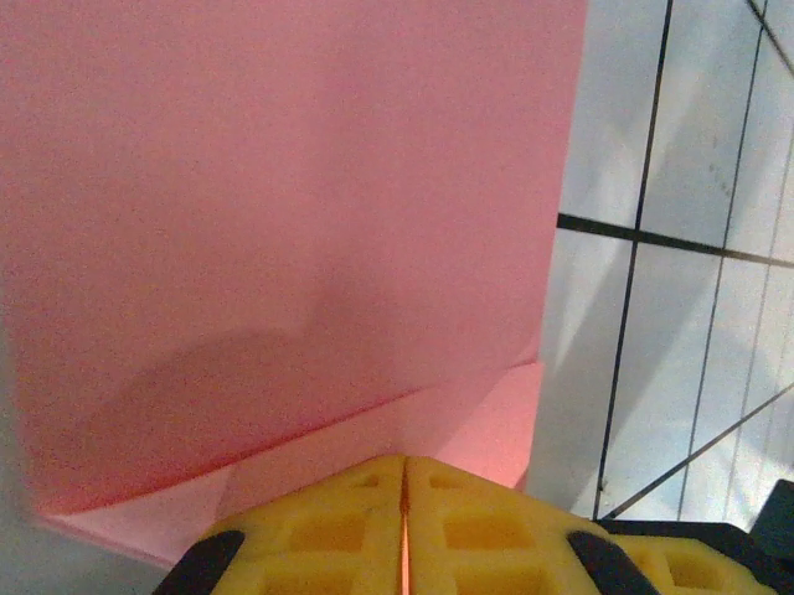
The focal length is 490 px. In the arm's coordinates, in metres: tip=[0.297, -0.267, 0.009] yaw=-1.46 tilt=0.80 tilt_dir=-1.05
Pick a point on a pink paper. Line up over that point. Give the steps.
Pink paper: at (285, 186)
Spot straight below the gripper: (395, 475)
Offset right in the picture ≈ -0.022 m
Offset up in the picture ≈ 0.054 m
Picture right, in the arm's axes = (cos(yaw), sin(yaw)) = (cos(-1.46), sin(-1.46)) = (0.111, -0.994)
Picture up, in the arm's axes = (-sin(yaw), cos(yaw)) = (0.994, 0.111)
Move = offset right · picture right + offset up · picture up = -0.022 · (0.111, -0.994) + 0.054 · (0.994, 0.111) = (0.051, 0.028) m
New position = tip + move = (0.297, -0.267) + (0.051, 0.028) = (0.348, -0.239) m
Length of the move = √(0.051² + 0.028²) = 0.058 m
Lined up to begin with (within 0.02 m)? 0.058 ≥ 0.02, so no
